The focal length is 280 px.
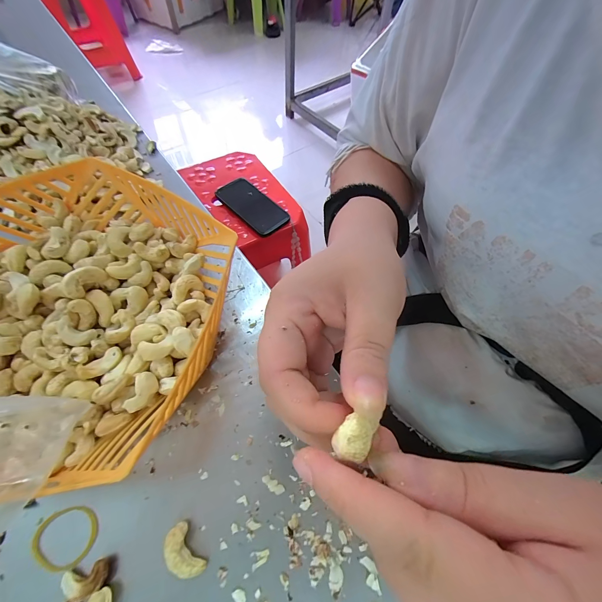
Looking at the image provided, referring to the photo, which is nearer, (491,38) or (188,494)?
(491,38)

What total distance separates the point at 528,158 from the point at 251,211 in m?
0.515

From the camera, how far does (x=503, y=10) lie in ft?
0.442

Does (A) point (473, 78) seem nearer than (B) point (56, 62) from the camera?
Yes

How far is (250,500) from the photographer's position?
180mm

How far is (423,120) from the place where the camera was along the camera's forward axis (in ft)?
0.667

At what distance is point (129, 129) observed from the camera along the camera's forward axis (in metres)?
0.352

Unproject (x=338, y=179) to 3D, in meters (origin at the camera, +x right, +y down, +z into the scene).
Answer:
(0.035, -0.113, 0.264)

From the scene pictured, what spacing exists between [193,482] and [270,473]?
0.162ft

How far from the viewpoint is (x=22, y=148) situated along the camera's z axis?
0.280m

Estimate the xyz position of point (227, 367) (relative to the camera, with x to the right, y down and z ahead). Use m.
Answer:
(-0.057, 0.052, 0.220)

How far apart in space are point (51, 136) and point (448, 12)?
1.201 ft

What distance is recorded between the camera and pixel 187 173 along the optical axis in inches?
25.98

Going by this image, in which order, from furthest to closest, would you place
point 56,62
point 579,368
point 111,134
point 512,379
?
1. point 56,62
2. point 111,134
3. point 512,379
4. point 579,368

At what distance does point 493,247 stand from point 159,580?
0.878 feet

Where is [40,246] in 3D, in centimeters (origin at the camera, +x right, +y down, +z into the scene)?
(-21.2, -4.5, 23.1)

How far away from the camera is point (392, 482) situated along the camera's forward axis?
0.301ft

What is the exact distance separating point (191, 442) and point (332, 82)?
2.511 metres

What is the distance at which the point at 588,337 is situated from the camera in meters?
0.138

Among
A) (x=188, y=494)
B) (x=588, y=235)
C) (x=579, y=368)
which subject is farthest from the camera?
(x=188, y=494)

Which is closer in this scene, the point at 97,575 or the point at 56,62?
the point at 97,575

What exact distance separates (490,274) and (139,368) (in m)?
0.228

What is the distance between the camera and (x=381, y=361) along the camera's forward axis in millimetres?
110
